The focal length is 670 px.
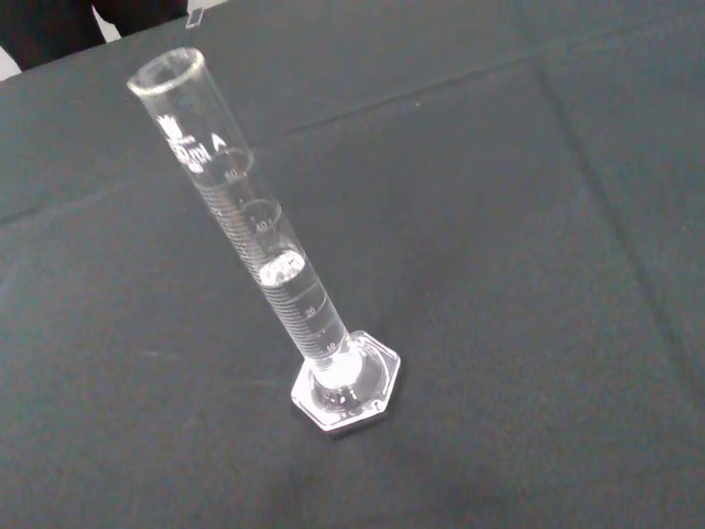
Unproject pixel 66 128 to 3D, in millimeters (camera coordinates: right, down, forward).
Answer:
(-304, -145, 716)

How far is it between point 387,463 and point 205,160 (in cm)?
17.1

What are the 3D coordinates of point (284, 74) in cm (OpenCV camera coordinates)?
(-6.7, -18.3, 64.4)

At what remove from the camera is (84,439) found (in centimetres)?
40.1

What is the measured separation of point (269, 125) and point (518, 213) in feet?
0.856

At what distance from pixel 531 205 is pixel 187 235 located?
0.255m

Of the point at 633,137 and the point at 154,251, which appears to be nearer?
the point at 633,137

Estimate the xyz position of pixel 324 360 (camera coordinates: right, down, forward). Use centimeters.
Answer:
(-1.5, 4.8, 33.4)

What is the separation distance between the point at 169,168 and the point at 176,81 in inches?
14.69

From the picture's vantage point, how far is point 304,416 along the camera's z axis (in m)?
0.361

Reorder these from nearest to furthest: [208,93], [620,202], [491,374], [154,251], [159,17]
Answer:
[208,93], [491,374], [620,202], [154,251], [159,17]

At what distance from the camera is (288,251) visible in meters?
0.291

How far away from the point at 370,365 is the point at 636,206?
179 millimetres

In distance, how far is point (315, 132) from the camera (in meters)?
0.554

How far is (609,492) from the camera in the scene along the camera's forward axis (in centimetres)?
28.4

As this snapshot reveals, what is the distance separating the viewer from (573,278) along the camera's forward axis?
1.206 feet

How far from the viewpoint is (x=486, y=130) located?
484mm

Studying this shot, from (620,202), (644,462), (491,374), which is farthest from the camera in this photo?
(620,202)

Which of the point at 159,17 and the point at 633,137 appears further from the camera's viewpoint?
the point at 159,17

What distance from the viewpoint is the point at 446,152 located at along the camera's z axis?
481mm

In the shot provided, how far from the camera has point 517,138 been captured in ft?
1.530

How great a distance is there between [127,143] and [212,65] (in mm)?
130

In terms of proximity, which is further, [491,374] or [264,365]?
[264,365]
